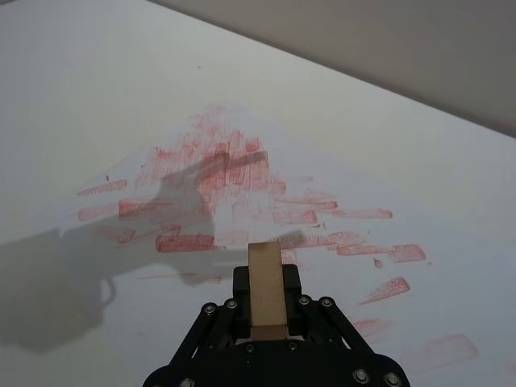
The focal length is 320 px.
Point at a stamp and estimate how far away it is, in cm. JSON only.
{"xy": [266, 285], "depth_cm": 15.2}
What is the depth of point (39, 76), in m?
0.365
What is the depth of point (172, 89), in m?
0.337
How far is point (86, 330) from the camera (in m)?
0.192
